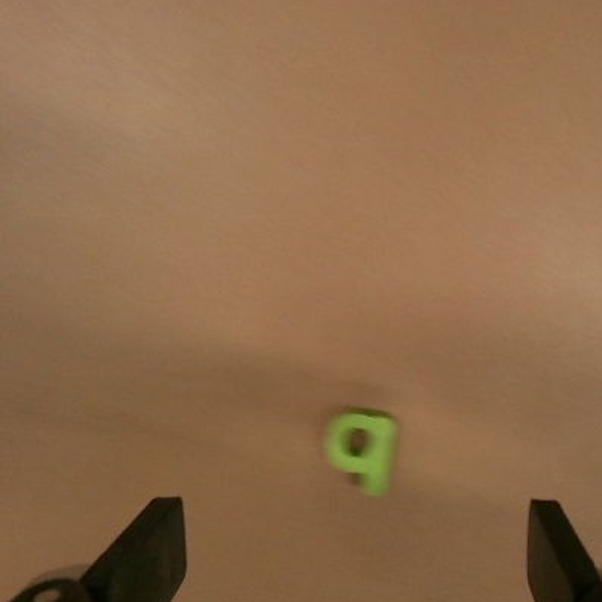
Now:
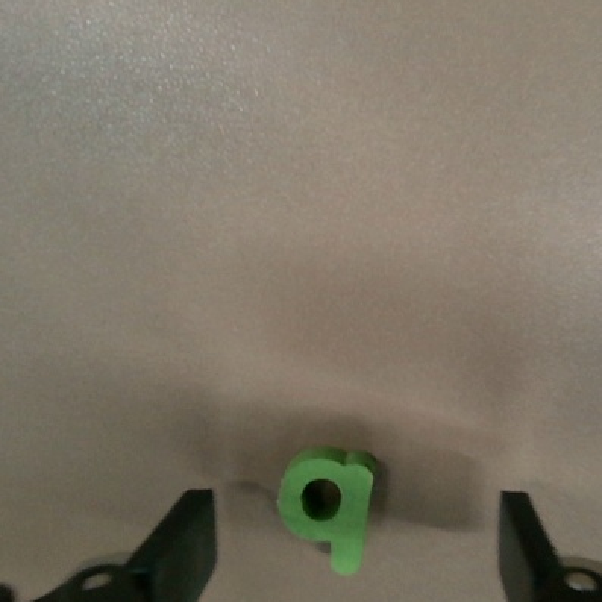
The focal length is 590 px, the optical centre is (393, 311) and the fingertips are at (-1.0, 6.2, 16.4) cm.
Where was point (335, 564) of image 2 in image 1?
[366, 489]
